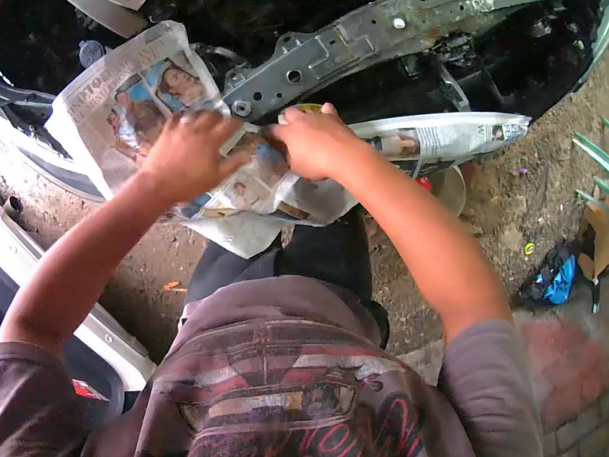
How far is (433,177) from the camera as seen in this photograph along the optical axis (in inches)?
39.63

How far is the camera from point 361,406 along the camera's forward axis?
20.1cm

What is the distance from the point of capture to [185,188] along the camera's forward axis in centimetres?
34.6

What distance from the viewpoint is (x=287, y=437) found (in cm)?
16.3

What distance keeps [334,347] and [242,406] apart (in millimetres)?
104

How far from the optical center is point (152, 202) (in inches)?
12.51

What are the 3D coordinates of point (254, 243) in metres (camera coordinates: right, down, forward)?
(-0.104, 0.030, 0.609)

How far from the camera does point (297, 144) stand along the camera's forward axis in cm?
38.9

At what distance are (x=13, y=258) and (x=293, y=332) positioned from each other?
1215 millimetres

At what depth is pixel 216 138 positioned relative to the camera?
1.248 feet

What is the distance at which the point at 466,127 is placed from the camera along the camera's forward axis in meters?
0.44

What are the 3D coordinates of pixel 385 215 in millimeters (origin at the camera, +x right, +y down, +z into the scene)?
(95, -15, 338)

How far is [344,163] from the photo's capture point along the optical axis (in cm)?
35.2

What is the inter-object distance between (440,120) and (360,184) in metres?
0.24

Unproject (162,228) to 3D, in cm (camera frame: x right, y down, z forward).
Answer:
(-79.3, -0.4, 152.4)
